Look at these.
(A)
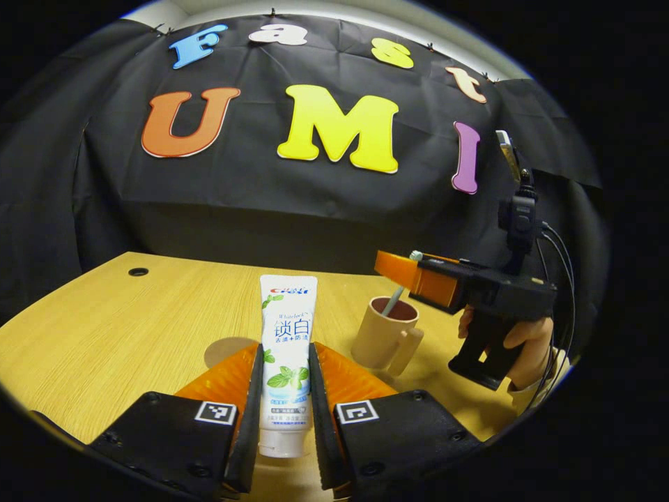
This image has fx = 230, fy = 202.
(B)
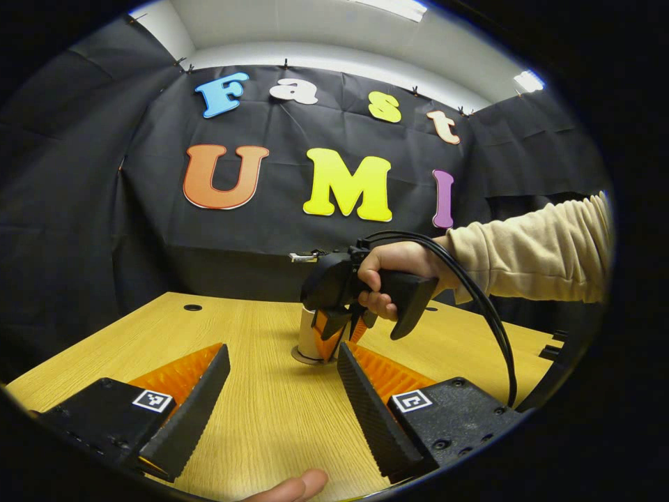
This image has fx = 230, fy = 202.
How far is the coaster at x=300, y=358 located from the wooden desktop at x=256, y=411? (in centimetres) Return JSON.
{"answer_cm": 16.2}

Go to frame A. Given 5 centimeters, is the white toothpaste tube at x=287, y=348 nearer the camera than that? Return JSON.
{"answer": false}

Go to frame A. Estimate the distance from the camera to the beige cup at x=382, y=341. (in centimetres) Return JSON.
{"answer_cm": 26.2}

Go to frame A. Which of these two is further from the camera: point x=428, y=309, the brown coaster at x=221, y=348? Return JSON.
{"answer": "point x=428, y=309"}

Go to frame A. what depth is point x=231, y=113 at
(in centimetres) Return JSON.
{"answer_cm": 46.5}

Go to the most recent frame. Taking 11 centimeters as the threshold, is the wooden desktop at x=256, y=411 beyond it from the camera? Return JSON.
{"answer": true}

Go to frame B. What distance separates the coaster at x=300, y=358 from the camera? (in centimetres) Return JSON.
{"answer_cm": 35.0}

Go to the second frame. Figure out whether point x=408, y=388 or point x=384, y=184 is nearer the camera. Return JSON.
{"answer": "point x=408, y=388"}

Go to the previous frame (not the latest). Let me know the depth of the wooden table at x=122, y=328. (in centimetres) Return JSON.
{"answer_cm": 20.1}

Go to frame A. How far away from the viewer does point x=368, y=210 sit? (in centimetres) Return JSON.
{"answer_cm": 63.5}

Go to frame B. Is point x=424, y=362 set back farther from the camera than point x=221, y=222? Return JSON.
{"answer": false}

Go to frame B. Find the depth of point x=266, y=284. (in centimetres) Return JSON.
{"answer_cm": 70.9}

